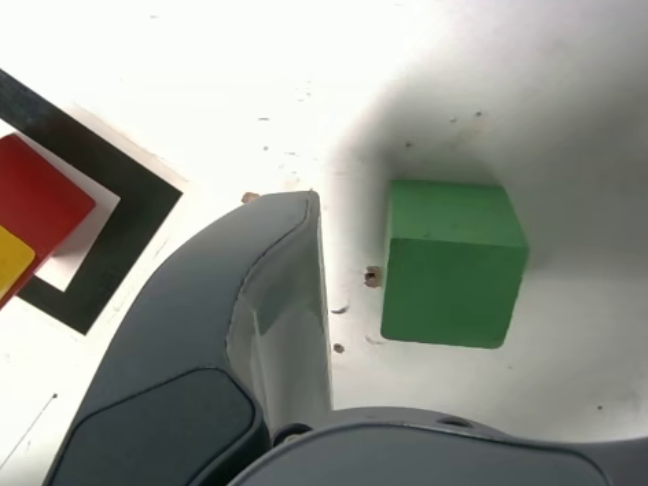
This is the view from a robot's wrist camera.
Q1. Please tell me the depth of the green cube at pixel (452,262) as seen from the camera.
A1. The depth is 15.8cm.

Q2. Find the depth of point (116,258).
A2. Approximately 22.1cm.

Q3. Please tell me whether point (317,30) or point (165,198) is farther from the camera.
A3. Point (165,198) sits farther back.

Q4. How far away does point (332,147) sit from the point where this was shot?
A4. Roughly 18.6cm.

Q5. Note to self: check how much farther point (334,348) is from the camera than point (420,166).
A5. Something like 4.8cm.

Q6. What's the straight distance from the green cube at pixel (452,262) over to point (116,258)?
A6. Straight line: 13.9cm.

